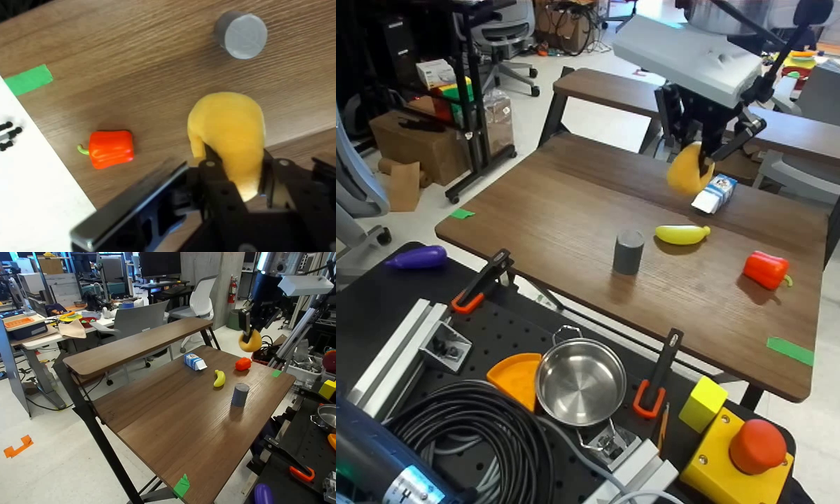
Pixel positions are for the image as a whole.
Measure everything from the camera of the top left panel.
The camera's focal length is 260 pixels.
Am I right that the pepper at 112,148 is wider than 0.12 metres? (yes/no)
no
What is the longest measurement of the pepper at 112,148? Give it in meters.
0.077
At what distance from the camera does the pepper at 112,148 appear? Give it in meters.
0.353
